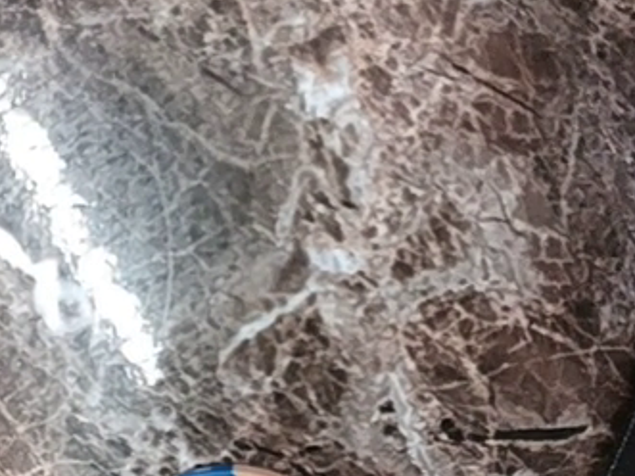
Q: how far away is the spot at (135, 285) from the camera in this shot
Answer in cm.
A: 10.0cm
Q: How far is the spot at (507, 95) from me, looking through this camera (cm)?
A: 9.7cm
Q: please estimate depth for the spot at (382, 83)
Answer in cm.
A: 9.7cm
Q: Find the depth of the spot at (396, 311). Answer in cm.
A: 10.2cm
